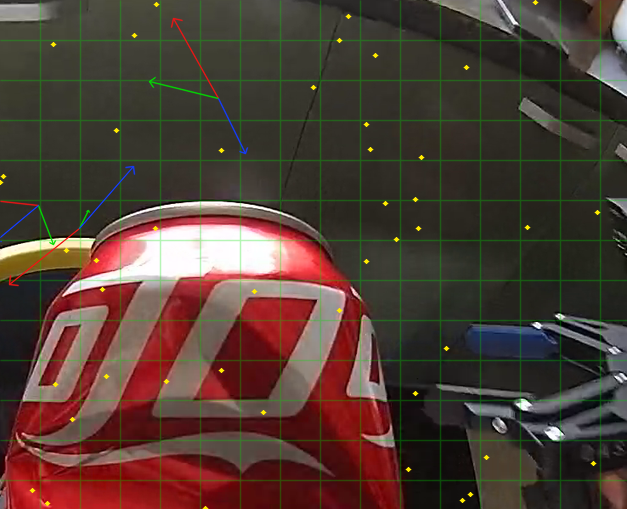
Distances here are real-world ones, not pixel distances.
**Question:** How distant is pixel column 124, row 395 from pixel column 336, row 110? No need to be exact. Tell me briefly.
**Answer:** Close to 529 millimetres.

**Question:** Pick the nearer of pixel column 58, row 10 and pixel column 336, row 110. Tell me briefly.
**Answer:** Going with pixel column 58, row 10.

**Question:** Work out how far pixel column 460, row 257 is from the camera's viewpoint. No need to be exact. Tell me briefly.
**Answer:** That's 778 millimetres.

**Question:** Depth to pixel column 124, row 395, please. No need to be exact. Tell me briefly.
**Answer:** Close to 76 millimetres.

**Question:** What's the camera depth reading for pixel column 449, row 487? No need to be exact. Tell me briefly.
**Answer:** About 1018 millimetres from the camera.

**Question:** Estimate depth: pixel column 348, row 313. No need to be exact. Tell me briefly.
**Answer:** Around 85 millimetres.

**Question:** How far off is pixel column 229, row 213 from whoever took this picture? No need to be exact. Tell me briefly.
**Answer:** Maybe 93 millimetres.

